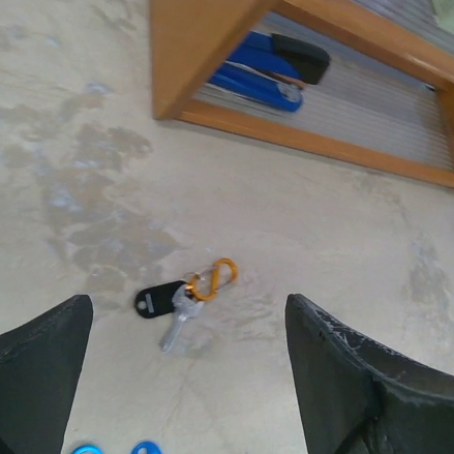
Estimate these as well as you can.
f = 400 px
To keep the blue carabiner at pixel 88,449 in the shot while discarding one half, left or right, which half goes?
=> right
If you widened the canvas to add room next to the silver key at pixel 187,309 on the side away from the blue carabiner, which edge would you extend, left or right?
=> right
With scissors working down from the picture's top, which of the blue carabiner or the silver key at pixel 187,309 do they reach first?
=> the silver key
